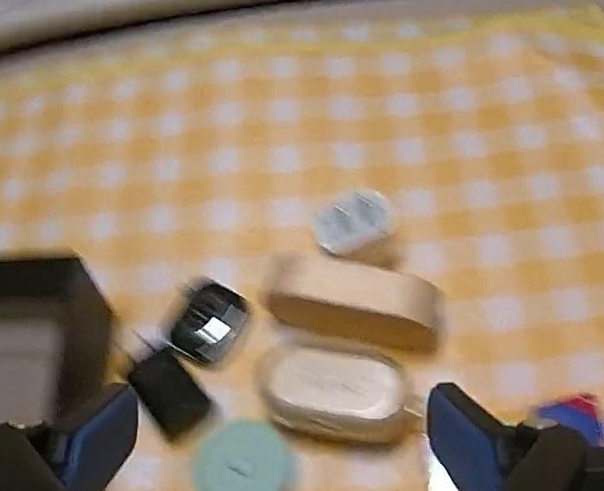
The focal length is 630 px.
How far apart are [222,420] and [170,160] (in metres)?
0.178

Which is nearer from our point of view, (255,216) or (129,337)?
(129,337)

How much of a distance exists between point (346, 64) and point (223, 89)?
0.089 meters

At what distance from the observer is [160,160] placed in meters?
0.409

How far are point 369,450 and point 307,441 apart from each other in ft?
0.105

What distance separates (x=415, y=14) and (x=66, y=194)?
296 millimetres

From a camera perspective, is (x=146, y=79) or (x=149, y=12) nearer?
(x=146, y=79)

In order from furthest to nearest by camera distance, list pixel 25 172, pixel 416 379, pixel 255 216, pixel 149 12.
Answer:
pixel 149 12 > pixel 25 172 > pixel 255 216 > pixel 416 379

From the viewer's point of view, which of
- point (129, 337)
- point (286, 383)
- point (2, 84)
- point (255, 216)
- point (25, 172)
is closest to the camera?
point (286, 383)

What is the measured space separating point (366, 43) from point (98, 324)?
27.6 centimetres

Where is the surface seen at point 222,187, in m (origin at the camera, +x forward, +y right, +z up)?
(0.394, -0.050, 0.036)

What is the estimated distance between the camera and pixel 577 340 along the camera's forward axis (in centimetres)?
31.5

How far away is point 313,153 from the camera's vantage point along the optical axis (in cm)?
40.0

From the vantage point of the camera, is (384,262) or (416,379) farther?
(384,262)

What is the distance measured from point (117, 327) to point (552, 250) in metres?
0.254

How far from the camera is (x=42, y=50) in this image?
1.880 feet

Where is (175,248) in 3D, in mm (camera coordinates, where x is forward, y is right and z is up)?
(376, -76, -2)

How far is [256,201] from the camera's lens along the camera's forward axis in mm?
386

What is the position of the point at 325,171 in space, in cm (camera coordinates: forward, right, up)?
(39.3, 1.5, 4.6)

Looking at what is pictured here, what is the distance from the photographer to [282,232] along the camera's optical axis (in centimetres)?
37.5

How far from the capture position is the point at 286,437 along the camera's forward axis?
1.016 feet

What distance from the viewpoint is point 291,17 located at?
490 mm

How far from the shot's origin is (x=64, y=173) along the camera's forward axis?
0.416 meters
